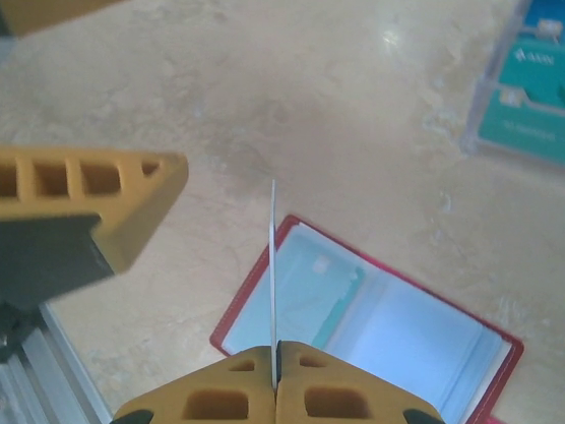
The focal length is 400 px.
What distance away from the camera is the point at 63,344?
0.322m

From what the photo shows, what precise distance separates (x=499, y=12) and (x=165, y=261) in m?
0.303

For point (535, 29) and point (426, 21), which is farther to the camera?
point (426, 21)

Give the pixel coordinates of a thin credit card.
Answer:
[272,262]

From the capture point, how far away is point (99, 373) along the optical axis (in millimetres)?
301

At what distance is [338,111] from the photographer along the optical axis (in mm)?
302

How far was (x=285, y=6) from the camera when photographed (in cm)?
36.0

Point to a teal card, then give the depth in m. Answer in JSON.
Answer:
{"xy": [327, 293], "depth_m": 0.251}

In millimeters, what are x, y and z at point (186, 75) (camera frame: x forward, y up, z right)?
(376, 128, -90)

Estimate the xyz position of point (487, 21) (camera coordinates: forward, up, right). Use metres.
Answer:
(0.282, 0.133, 0.143)

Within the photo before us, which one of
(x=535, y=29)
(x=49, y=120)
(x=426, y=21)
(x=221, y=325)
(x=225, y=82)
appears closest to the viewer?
(x=535, y=29)

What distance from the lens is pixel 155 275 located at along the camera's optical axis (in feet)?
1.023

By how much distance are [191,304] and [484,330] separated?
191 mm

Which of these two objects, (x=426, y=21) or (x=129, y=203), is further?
(x=426, y=21)

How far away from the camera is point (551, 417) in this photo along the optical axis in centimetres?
19.6

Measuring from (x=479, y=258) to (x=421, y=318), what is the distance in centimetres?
4.9

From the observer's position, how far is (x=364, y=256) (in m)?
0.257

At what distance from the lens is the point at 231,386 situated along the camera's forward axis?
0.071 meters

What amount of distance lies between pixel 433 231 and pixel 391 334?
0.223ft
